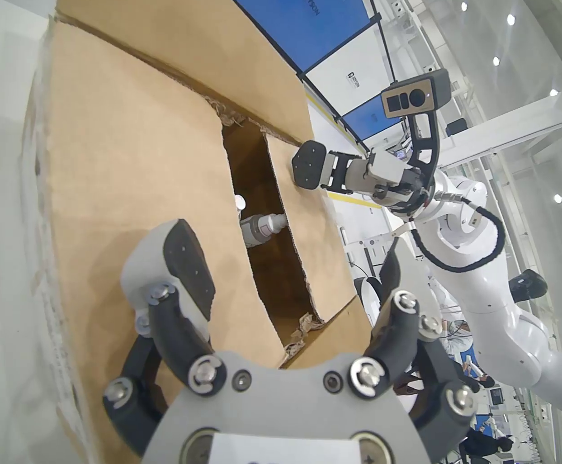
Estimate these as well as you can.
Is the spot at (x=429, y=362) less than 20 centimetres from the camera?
Yep.

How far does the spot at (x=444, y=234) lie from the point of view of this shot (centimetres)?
In this image, the depth of the spot at (x=444, y=234) is roughly 29.0 centimetres.

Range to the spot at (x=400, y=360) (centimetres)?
In camera coordinates, the spot at (x=400, y=360) has a depth of 6.3 centimetres.

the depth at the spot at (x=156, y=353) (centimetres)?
From where the picture was taken, the spot at (x=156, y=353) is about 8.1 centimetres away.

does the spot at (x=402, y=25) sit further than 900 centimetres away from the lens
Nope.

